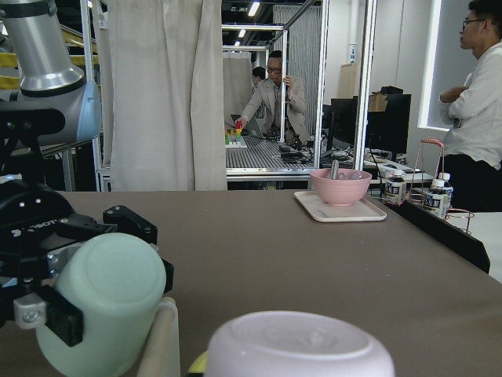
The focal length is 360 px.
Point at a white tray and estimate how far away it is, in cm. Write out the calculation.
Position in the image: (361, 211)
Edges: (302, 204), (385, 216)
Apparent size = √((385 − 302)² + (216 − 204)²) = 84 px
Physical size ≈ 25.4 cm
Depth = focal length × physical size / apparent size = 360 × 25.4 / 84 = 108.9 cm
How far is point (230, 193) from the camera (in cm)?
133.4
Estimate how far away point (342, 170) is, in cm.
127.8
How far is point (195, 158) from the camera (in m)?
1.905
